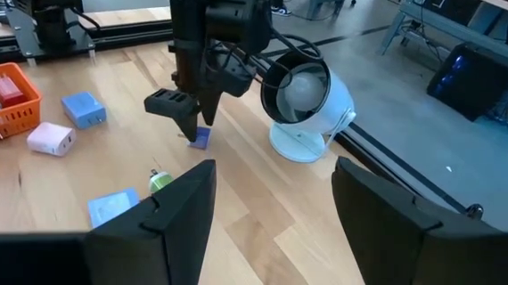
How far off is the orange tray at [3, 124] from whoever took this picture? Approximately 39.4 centimetres
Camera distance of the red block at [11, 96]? Approximately 42.4 centimetres
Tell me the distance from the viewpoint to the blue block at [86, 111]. Approximately 45.4 centimetres
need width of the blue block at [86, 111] Approximately 5.3 centimetres
